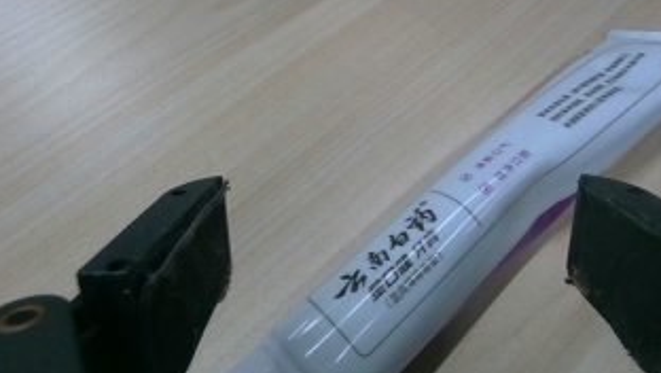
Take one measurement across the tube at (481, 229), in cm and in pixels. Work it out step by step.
True span ≈ 2.8 cm
Edge pixels: (437, 183), (507, 256)
Apparent span = √((507 − 437)² + (256 − 183)²) = 101 px
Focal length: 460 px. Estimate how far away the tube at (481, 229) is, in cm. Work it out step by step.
Distance from the camera = focal length × true span ÷ apparent span = 460 × 2.8 ÷ 101 = 12.8 cm
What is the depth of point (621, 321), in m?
0.080
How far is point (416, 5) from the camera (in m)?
0.208
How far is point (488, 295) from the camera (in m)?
0.136
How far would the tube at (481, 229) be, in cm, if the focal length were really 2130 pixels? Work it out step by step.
Distance from the camera = focal length × true span ÷ apparent span = 2130 × 2.8 ÷ 101 = 59.0 cm
